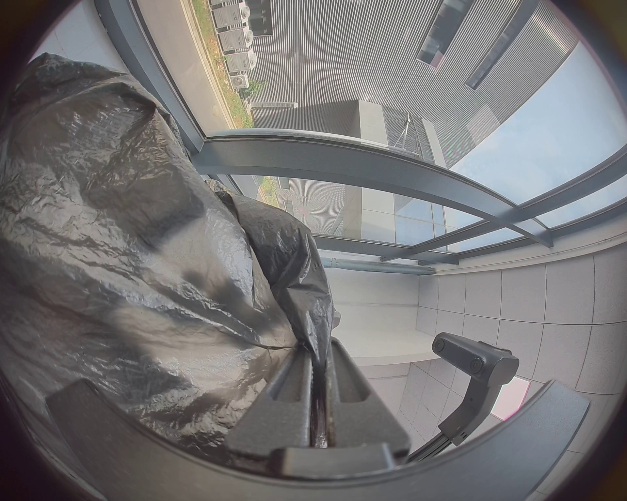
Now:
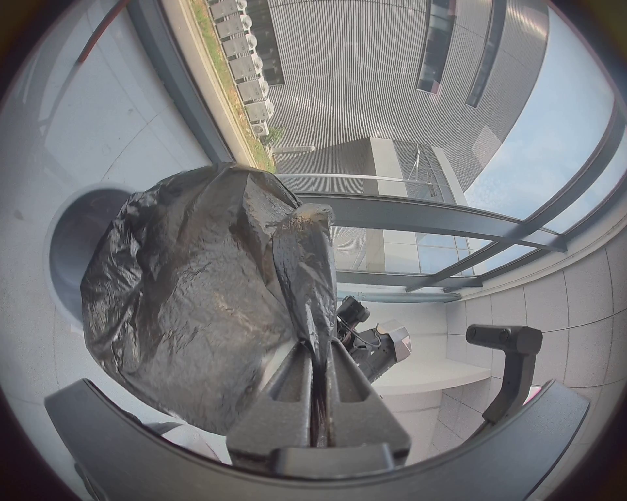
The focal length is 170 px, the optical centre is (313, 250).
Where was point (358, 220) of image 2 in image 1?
[333, 170]
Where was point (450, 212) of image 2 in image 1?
[445, 176]
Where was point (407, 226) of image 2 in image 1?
[395, 183]
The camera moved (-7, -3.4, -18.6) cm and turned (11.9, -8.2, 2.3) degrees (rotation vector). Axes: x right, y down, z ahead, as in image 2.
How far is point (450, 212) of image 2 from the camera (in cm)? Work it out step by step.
Same point in image 1: (445, 176)
Lens distortion: too large to triangulate
Depth by eye ≈ 81.8 cm
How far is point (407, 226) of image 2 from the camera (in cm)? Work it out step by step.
Same point in image 1: (395, 183)
Lens distortion: too large to triangulate
Depth by eye ≈ 81.6 cm
